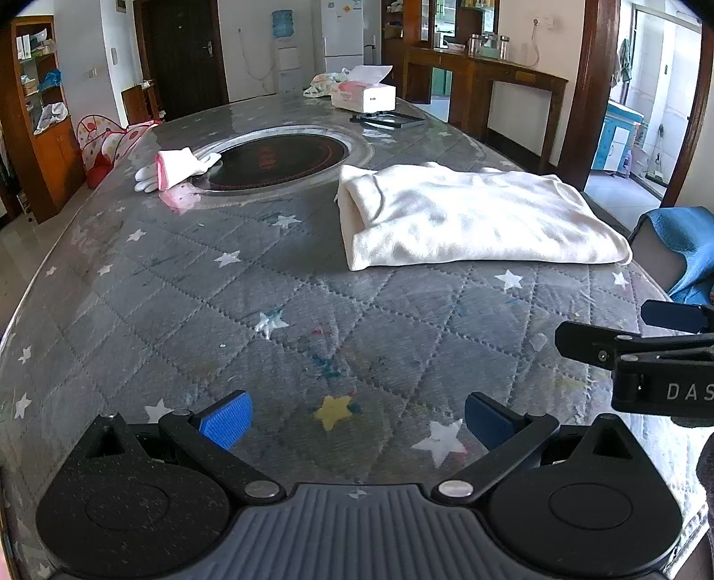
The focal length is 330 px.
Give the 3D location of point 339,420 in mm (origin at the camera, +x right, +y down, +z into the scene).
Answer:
(-10, 56, 168)

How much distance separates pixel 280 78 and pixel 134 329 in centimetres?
425.0

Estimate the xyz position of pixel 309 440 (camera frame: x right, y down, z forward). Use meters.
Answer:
(-0.025, 0.065, 0.160)

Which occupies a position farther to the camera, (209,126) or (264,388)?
(209,126)

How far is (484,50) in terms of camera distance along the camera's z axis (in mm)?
1560

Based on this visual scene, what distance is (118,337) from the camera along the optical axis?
0.206m

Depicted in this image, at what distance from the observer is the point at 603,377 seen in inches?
7.00

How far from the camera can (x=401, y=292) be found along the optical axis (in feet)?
0.759

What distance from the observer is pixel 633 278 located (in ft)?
0.814

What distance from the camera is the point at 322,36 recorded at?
2755 millimetres

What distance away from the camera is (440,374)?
7.33 inches

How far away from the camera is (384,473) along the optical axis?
5.84 inches

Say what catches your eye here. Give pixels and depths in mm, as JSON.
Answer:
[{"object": "long table", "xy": [188, 286], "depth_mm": 242}, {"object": "round black cooktop", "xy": [272, 161], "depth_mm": 422}, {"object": "tissue box", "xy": [364, 94], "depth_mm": 541}]

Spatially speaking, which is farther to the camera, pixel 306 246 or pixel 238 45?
pixel 238 45

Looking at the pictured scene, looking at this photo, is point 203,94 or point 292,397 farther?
point 203,94

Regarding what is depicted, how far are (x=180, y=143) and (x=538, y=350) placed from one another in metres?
0.712

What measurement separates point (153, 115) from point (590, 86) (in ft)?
13.717

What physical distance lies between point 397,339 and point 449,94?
14.398 feet
